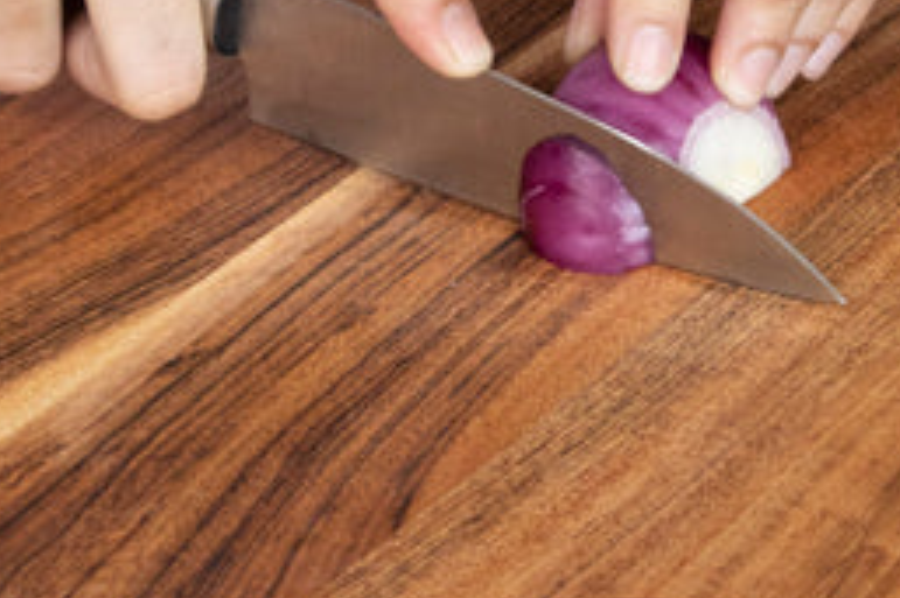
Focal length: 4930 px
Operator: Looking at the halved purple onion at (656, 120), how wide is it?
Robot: 45mm
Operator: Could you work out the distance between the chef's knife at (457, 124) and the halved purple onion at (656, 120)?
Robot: 43mm
